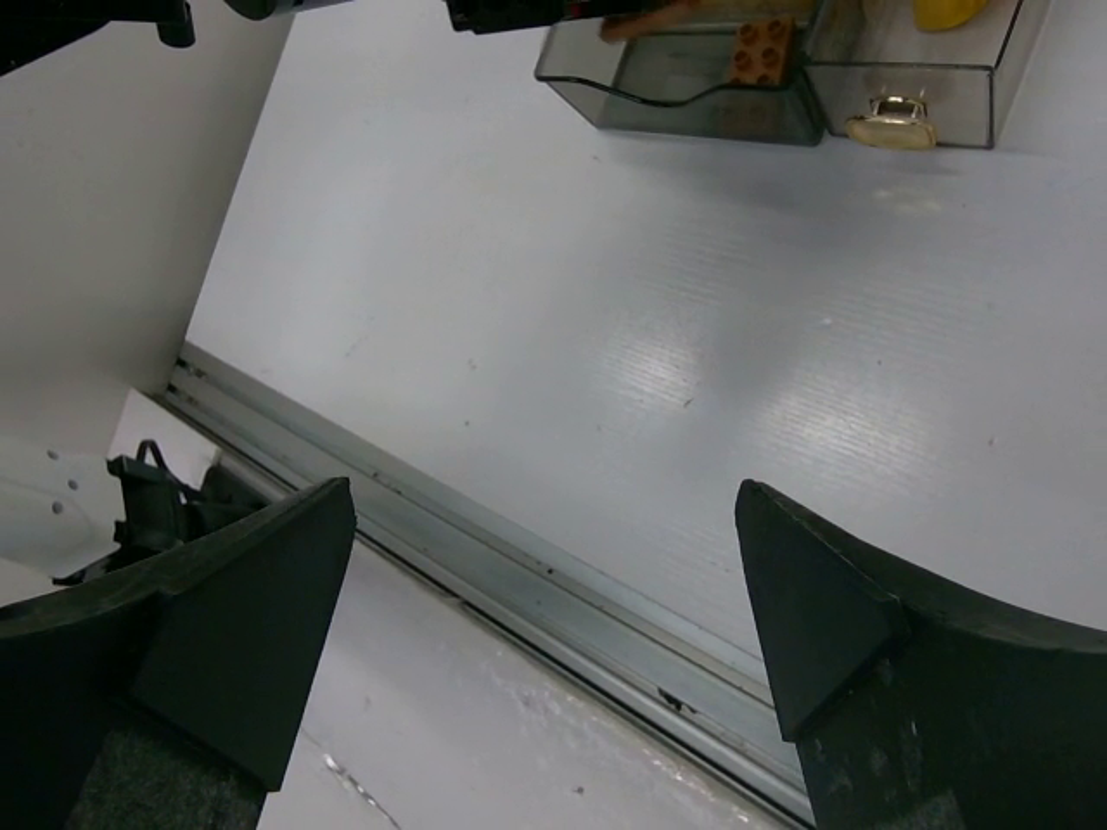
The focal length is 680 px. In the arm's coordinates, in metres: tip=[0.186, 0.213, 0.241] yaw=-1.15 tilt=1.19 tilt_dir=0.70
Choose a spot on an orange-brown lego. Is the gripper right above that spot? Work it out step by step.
Orange-brown lego: at (763, 44)
Spot straight below the gripper: (818, 536)
Error right in the picture ≈ -0.004 m
Error up in the picture ≈ 0.270 m
Picture right, in the arm's axes = (cos(yaw), sin(yaw)) = (cos(-1.15), sin(-1.15)) = (0.408, -0.913)
Picture up, in the arm's axes = (-sin(yaw), cos(yaw)) = (0.913, 0.408)
Move = error right × picture right + error up × picture up = -0.004 × (0.408, -0.913) + 0.270 × (0.913, 0.408) = (0.245, 0.114) m
Goal = tip + move = (0.186, 0.213) + (0.245, 0.114) = (0.431, 0.327) m
Distance to move = √(0.245² + 0.114²) = 0.270 m
Lined up (within 0.02 m)? 0.270 ≥ 0.02, so no
